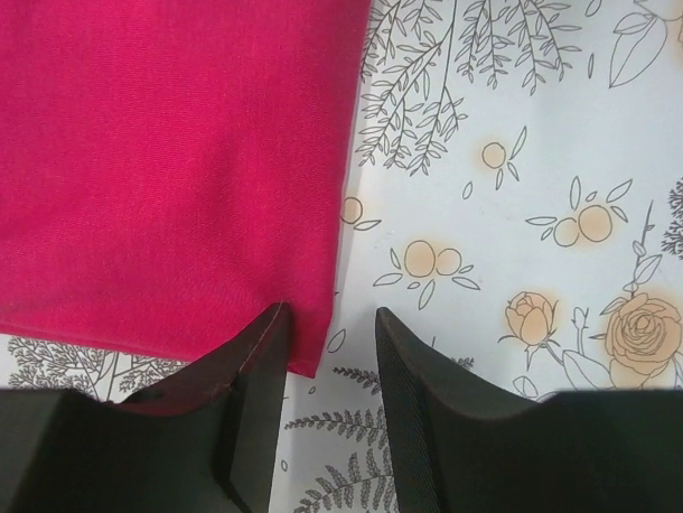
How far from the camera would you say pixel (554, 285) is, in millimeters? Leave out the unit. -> 153
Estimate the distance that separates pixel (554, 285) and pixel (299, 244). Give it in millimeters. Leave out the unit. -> 89
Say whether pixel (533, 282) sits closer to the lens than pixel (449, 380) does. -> no
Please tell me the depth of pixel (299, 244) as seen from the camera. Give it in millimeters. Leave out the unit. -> 147
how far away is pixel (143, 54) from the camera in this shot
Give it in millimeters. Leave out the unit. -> 139
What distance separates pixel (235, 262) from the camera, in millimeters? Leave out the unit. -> 146
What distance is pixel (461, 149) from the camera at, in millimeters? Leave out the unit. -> 150
